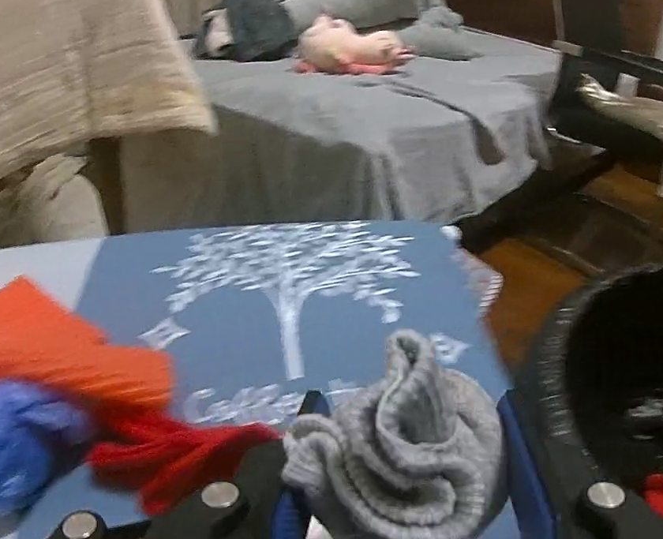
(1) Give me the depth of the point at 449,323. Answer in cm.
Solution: 32.8 cm.
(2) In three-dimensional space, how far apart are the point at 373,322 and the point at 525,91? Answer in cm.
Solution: 119.2 cm.
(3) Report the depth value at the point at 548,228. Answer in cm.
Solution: 146.8 cm.
